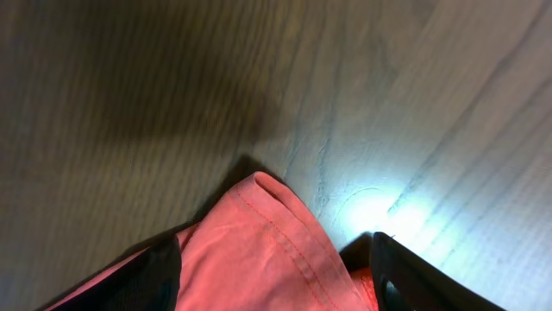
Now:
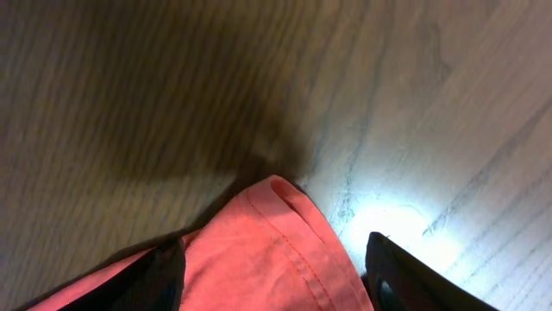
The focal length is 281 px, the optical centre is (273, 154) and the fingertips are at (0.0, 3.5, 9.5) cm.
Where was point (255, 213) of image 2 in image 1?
[245, 205]
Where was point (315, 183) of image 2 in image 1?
[293, 175]
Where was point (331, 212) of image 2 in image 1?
[309, 199]
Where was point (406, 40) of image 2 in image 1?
[358, 51]
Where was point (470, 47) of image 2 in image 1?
[410, 53]
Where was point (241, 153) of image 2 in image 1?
[230, 154]
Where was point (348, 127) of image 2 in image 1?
[317, 127]
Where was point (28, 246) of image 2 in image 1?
[54, 248]
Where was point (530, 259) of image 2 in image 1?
[479, 225]
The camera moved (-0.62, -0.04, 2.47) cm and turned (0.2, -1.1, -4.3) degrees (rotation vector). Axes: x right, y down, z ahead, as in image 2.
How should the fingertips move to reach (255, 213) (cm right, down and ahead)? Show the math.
In image 1: (245, 205)
Lens distortion: small
With the camera's turn undone = (245, 205) rotated by (-0.2, 1.1, 4.3) degrees = (247, 204)
Shift in y = 204 - 213 = -9 px, too small to triangulate
Estimated depth ≈ 12.9 cm
Right of the camera = (x - centre x) · depth / focal length = (255 - 273) · 12.9 / 281 = -0.8 cm
Down from the camera = (y - centre y) · depth / focal length = (213 - 154) · 12.9 / 281 = 2.7 cm
Offset = (right, down, depth) - fingertips = (-0.8, 2.7, 12.9) - (0.0, 3.5, 9.5) = (-0.8, -0.8, 3.4) cm
Between the fingers? no
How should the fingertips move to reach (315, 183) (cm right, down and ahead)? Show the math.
In image 1: (293, 175)
Lens distortion: small
With the camera's turn undone = (293, 175) rotated by (-0.2, 1.1, 4.3) degrees = (297, 178)
Shift in x = 297 - 315 = -18 px
Pixels from centre = 297 - 273 = 24 px
Depth = (focal length · move right - pixels from centre · move ahead) / shift = (281 · (-0.62) - 24 · 2.47) / (-18) = (-174.22 - 59.28) / (-18) = -233.5 / (-18) = 13.0 cm
Right of the camera = (x - centre x) · depth / focal length = (315 - 273) · 13.0 / 281 = 1.9 cm
Down from the camera = (y - centre y) · depth / focal length = (183 - 154) · 13.0 / 281 = 1.3 cm
Offset = (right, down, depth) - fingertips = (1.9, 1.3, 13.0) - (0.0, 3.5, 9.5) = (1.9, -2.2, 3.5) cm
Between the fingers? no
